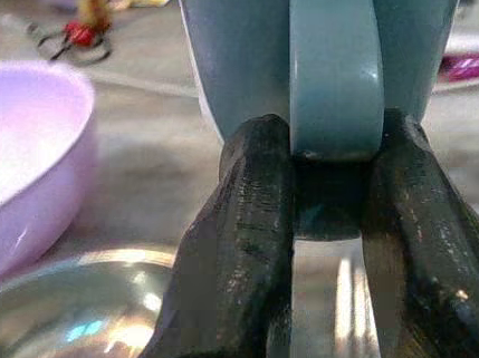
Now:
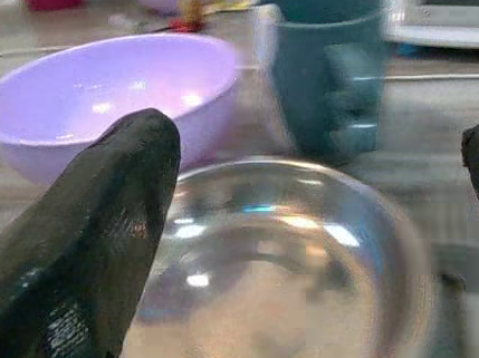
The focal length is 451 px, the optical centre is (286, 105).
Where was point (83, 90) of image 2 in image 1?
out of view
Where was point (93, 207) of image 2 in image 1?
on the gripper
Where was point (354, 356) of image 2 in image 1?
out of view
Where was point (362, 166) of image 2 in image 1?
hidden
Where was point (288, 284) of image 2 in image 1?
out of view
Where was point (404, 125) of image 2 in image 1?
hidden
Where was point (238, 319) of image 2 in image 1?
out of view
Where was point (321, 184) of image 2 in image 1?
hidden
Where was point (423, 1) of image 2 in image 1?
hidden
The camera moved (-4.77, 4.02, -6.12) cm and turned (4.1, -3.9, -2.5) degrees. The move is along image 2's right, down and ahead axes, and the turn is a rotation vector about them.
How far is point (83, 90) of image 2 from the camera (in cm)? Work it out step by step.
Match in image 1: out of view, so can't triangulate
Depth by eye ≈ 29.3 cm
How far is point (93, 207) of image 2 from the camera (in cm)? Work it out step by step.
Match in image 1: it moves with the camera, so can't triangulate
Depth by eye ≈ 6.2 cm
